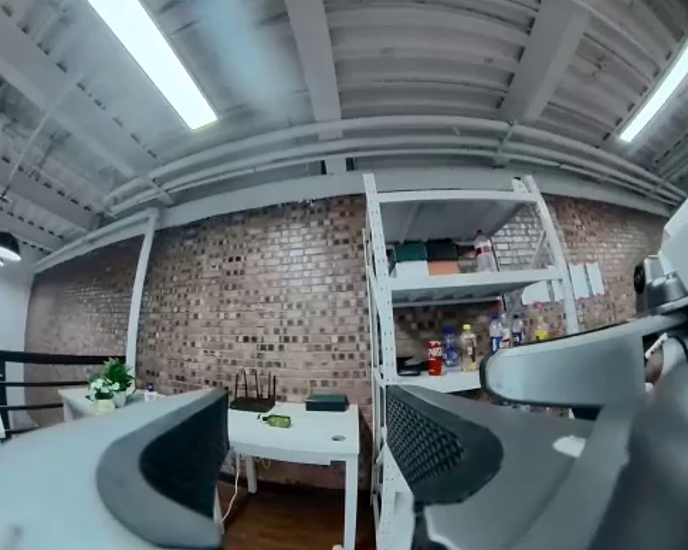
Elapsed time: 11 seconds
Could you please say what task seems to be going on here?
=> The gripper seems to be open and empty near a table and shelves, but the exact task isn't clear.
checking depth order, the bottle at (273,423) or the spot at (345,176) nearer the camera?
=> bottle at (273,423)
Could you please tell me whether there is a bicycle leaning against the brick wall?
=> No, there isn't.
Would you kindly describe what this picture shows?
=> It is a wide-angle view from between dark gripper jaws of a room with a brick wall, a white table, a white metal shelf holding drinks and boxes, and a ceiling with long lights.
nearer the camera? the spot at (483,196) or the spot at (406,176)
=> spot at (483,196)
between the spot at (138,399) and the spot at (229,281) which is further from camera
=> spot at (229,281)
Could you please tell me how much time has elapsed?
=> The elapsed time is 11 seconds.
